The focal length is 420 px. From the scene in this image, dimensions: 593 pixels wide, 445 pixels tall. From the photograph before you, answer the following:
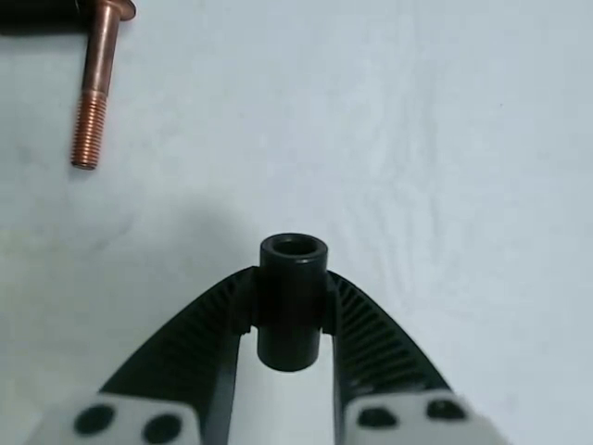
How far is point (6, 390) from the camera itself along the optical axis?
5.89 inches

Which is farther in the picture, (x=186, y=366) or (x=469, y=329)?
(x=469, y=329)

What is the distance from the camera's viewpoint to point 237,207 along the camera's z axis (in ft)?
0.547

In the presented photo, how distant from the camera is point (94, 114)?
0.161 metres

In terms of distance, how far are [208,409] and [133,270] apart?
9.5 centimetres

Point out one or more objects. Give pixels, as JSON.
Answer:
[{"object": "black sleeve", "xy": [294, 255]}]

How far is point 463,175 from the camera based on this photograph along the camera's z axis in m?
0.177

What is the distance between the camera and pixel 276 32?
0.593ft

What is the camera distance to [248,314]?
0.123m

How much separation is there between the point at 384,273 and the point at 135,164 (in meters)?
0.108

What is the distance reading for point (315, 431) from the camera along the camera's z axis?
0.514 feet

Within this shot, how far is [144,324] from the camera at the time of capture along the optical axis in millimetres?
157

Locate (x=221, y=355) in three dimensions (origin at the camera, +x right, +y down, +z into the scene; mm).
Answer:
(-19, 30, 95)

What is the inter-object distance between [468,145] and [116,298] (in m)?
0.155

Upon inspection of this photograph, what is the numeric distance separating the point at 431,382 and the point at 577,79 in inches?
6.74

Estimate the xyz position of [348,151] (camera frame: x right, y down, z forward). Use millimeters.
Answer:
(19, -30, 174)

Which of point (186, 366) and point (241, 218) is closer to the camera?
point (186, 366)
